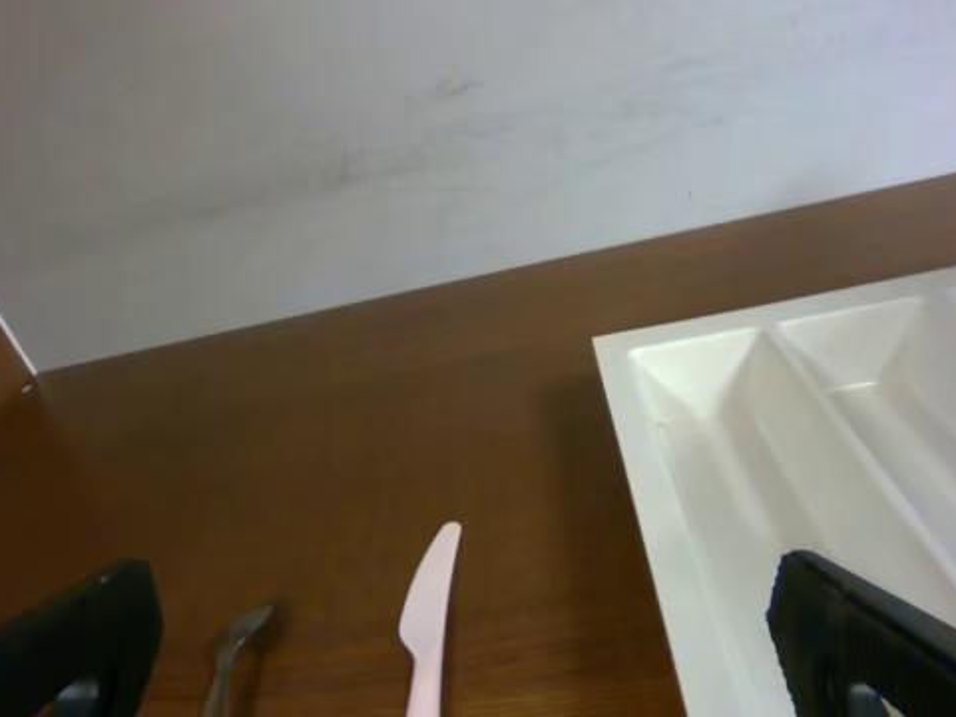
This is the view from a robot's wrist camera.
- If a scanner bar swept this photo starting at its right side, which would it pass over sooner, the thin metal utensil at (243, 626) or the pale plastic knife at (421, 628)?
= the pale plastic knife
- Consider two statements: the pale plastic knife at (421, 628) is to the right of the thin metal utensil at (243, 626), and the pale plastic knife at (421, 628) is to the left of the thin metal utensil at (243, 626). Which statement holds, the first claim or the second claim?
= the first claim
